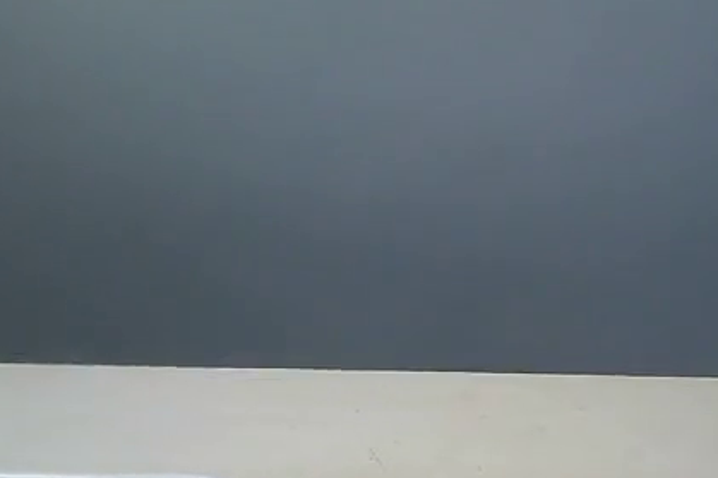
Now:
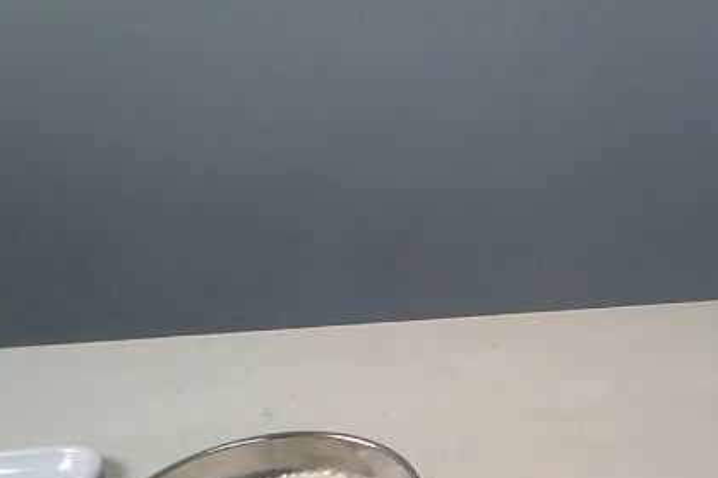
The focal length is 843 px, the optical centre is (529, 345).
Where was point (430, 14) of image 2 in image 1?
[544, 77]
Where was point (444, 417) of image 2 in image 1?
out of view
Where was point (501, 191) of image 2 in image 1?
[593, 243]
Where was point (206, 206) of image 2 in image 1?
[318, 238]
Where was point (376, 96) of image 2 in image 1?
[485, 149]
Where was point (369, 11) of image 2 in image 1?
[487, 71]
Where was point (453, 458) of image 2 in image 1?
out of view
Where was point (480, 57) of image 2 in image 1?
[587, 119]
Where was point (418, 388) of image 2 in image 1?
[512, 446]
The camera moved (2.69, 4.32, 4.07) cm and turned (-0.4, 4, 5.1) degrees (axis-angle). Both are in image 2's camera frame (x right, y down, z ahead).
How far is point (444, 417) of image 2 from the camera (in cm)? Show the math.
Match in image 1: out of view, so can't triangulate
Estimated depth ~ 54.7 cm
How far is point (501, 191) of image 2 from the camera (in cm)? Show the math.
Match in image 1: (593, 243)
Lens distortion: small
Corrected for the turn = (593, 243) rotated by (0.4, -4, -5.1) degrees = (525, 235)
Parallax in y = 235 - 191 = 44 px
Pixels from centre = 235 - 345 = -110 px
Depth = (focal length * move down - pixels from centre * move ahead) / parallax = (843 * 4.32 - (-110) * 4.07) / 44 = (3641.76 - (-447.7)) / 44 = 4089.46 / 44 = 92.9 cm
